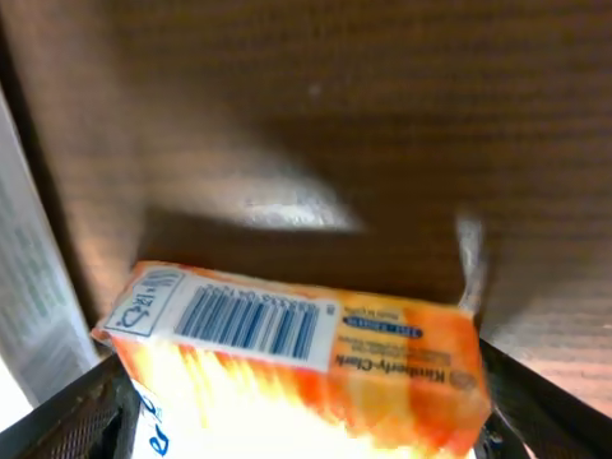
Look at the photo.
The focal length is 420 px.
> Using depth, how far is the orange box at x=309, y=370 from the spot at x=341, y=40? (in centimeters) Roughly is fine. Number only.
5
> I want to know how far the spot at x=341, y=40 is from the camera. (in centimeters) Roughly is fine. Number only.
6
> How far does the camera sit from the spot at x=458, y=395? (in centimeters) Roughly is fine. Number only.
7
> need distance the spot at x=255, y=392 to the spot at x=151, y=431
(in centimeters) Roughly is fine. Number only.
3
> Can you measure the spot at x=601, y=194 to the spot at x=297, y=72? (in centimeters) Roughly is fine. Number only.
6
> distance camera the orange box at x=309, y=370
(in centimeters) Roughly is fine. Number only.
7
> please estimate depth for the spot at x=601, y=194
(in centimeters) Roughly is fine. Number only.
7
